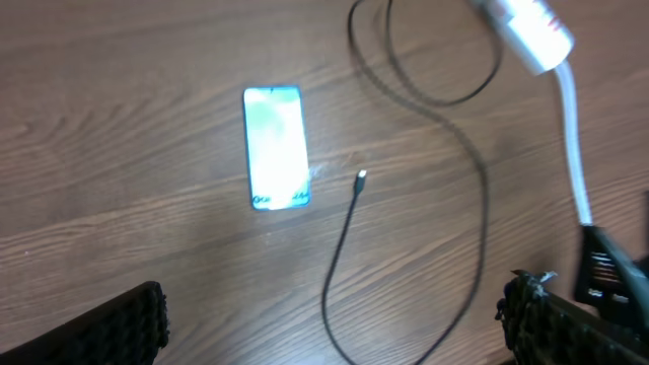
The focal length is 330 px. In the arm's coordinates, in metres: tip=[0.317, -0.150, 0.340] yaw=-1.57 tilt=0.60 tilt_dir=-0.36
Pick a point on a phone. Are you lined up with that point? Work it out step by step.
Phone: at (276, 140)
Where the gripper would land, going straight down: (262, 236)
Error right in the image ≈ 0.014 m
Error up in the image ≈ 0.123 m
Image right, in the arm's axes = (cos(yaw), sin(yaw)) = (cos(-1.57), sin(-1.57)) = (0.001, -1.000)
Image up, in the arm's axes = (-sin(yaw), cos(yaw)) = (1.000, 0.001)
Move = error right × image right + error up × image up = 0.014 × (0.001, -1.000) + 0.123 × (1.000, 0.001) = (0.123, -0.014) m
Target = tip + move = (0.317, -0.150) + (0.123, -0.014) = (0.440, -0.164) m
Length of the move = √(0.123² + (-0.014)²) = 0.124 m
Lined up (within 0.02 m)? 0.124 ≥ 0.02, so no
